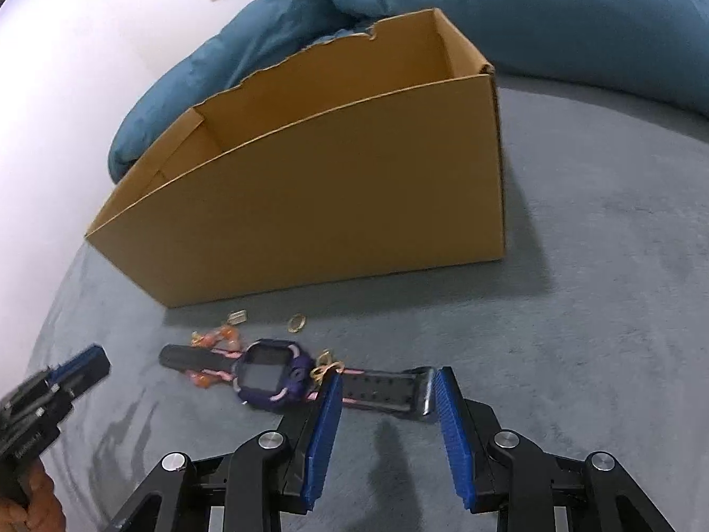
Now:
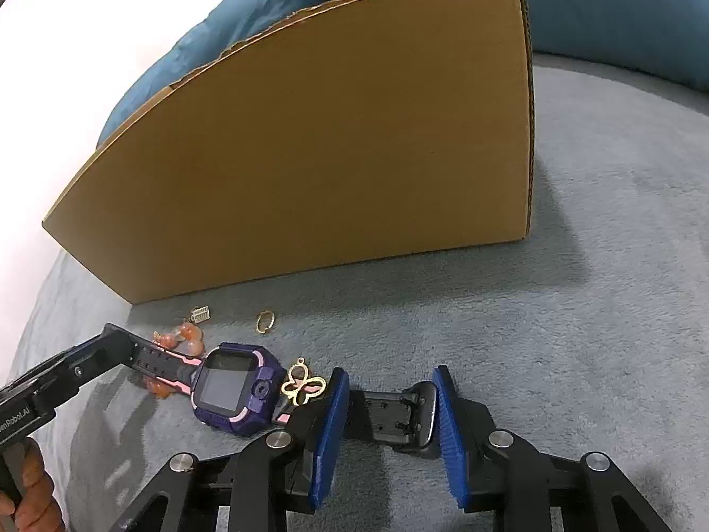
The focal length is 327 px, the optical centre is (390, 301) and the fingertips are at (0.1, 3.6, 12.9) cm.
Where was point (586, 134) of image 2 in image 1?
[566, 162]
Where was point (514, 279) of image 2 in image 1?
[493, 290]
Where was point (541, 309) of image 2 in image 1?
[514, 312]
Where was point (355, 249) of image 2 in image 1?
[369, 264]
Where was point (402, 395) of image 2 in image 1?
[405, 374]
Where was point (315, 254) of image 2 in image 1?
[337, 268]
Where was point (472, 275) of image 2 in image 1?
[462, 286]
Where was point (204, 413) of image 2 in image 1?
[247, 394]
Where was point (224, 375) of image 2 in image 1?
[264, 364]
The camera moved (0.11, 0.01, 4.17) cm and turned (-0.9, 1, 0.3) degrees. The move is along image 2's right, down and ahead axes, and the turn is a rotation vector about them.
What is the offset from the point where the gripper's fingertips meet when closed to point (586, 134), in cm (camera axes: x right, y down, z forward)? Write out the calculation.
Same point in image 1: (566, 162)
Lens distortion: too large to triangulate
Estimated depth ≈ 17.0 cm
Right of the camera ≈ 13.2 cm
Down from the camera ≈ -11.3 cm
From the fingertips = (right, down, depth) - fingertips = (13.2, -11.3, 17.0) - (0.1, 3.6, 12.9) = (13.1, -14.9, 4.1) cm
Is that point where the fingertips would close? no
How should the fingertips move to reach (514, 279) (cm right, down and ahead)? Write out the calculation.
Same point in image 1: (493, 290)
Lens distortion: small
With the camera's turn undone = (493, 290) rotated by (0.9, -1, -0.3) degrees = (487, 284)
Parallax in x = 487 - 514 = -27 px
Pixels from centre = 487 - 390 = 97 px
Depth = (focal length · move right - pixels from centre · move ahead) / parallax = (327 · 0.11 - 97 · 4.17) / (-27) = (35.97 - 404.49) / (-27) = -368.52 / (-27) = 13.6 cm
Right of the camera ≈ 5.4 cm
Down from the camera ≈ -1.0 cm
From the fingertips = (right, down, depth) - fingertips = (5.4, -1.0, 13.6) - (0.1, 3.6, 12.9) = (5.3, -4.6, 0.7) cm
Is that point where the fingertips would close? no
